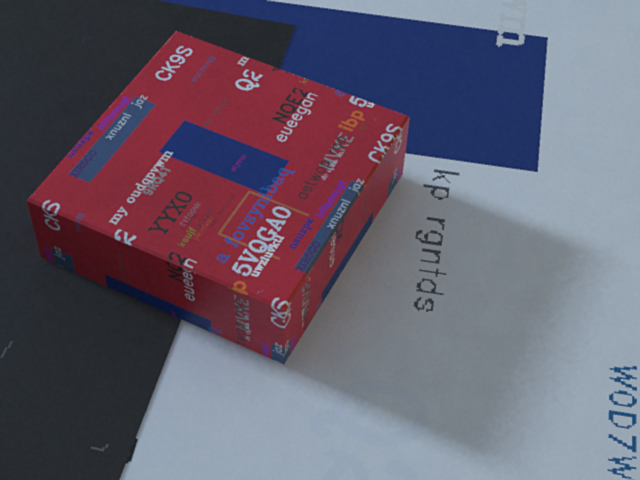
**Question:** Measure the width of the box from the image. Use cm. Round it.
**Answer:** 9cm

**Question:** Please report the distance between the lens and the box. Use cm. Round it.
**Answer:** 34cm

